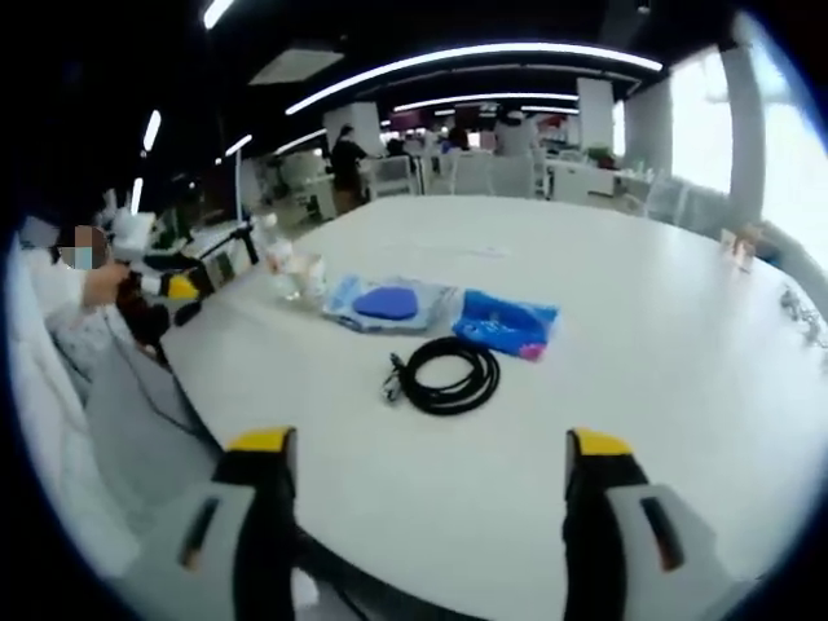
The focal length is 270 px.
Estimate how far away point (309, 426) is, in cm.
26.7
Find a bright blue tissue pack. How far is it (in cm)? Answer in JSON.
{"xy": [507, 326], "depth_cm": 34.8}
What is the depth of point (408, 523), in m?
0.175
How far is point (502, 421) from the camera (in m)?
0.250
